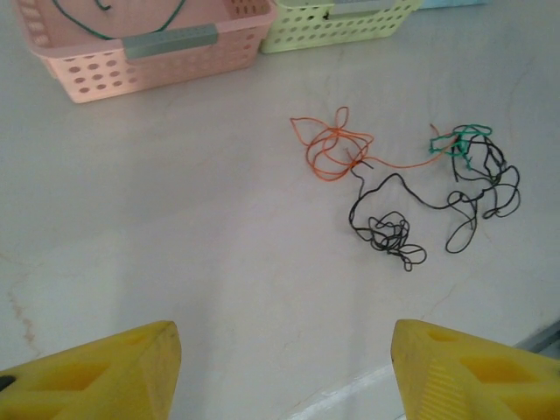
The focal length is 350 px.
Are the gripper fingertips closer than 20 centimetres to the green-and-black snarl @ (479, 165)? Write 1 for yes and 0 for no.
0
